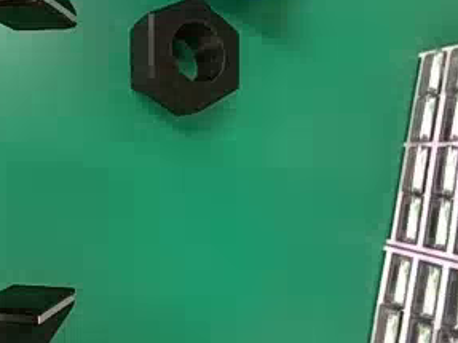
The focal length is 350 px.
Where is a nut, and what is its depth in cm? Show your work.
Pixel: (184, 23)
Endpoints: (185, 0), (185, 114)
Size in the image = 114 - 0 = 114 px
Real size ≈ 9.2 cm
Depth = focal length × real size / size in the image = 350 × 9.2 / 114 = 28.2 cm
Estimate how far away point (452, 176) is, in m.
0.486
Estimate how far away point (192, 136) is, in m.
0.340
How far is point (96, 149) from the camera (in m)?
0.287
